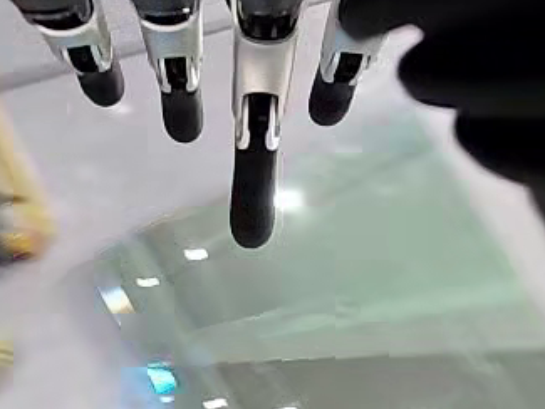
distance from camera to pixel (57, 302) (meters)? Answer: Looks like 0.505 m.
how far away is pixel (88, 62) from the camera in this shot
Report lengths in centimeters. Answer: About 14.3 cm.
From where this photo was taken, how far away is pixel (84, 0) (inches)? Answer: I'd say 4.4 in.
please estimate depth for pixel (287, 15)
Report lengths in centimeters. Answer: The depth is 11.2 cm.
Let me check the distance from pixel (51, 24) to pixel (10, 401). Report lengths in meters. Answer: About 0.445 m, straight-line.
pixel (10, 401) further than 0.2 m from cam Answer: Yep.
